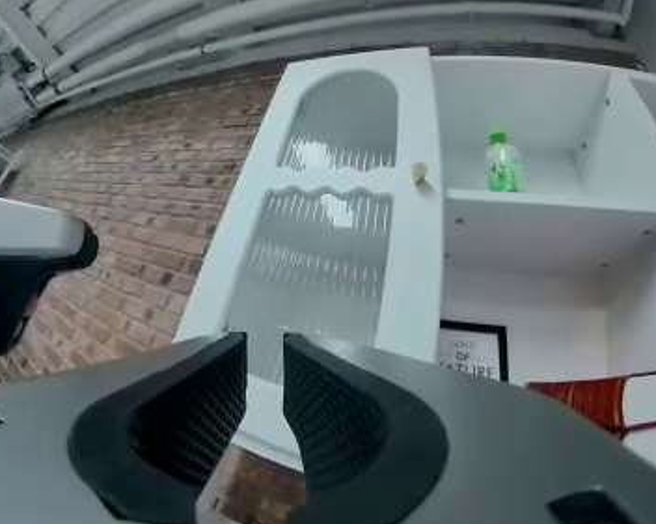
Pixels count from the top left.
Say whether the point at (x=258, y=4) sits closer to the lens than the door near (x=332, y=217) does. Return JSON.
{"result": false}

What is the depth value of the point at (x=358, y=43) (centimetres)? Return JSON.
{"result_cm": 100.4}

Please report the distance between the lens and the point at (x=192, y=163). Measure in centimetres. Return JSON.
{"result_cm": 92.4}

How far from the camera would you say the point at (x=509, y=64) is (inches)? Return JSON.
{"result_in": 16.7}

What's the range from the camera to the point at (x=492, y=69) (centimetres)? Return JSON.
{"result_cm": 44.4}

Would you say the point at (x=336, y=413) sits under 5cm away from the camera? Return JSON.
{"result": false}

